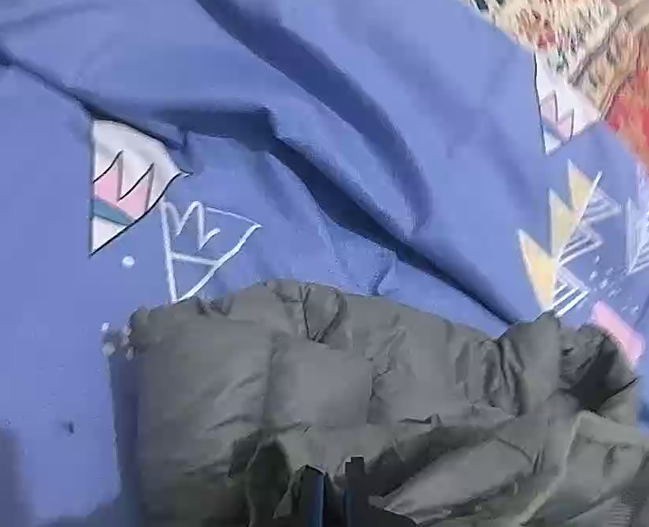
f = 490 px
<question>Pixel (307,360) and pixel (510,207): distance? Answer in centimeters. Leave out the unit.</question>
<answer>24.0</answer>
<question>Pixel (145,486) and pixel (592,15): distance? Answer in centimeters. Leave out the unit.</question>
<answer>56.6</answer>
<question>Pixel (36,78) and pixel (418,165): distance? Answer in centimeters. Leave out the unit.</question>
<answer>27.6</answer>
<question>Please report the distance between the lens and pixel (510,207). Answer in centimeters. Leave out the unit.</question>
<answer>36.4</answer>
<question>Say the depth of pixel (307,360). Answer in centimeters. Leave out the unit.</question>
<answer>19.9</answer>
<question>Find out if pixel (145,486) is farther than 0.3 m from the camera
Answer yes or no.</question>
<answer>No.</answer>
